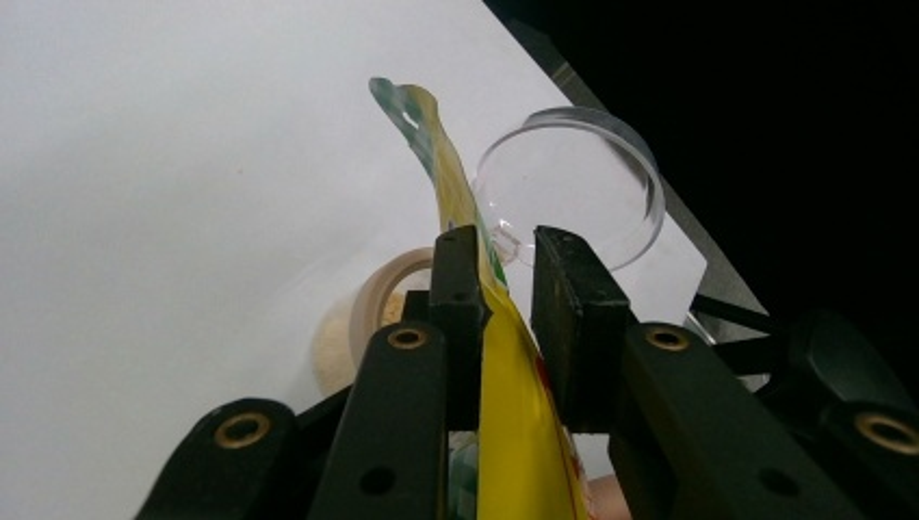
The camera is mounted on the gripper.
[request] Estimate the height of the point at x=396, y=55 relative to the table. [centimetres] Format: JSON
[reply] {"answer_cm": 0}
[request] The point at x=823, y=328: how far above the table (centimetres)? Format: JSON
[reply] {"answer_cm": 10}
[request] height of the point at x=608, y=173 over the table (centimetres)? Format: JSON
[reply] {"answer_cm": 16}
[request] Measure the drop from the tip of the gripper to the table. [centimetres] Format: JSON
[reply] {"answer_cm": 19}
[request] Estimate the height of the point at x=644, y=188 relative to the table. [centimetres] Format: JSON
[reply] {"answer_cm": 17}
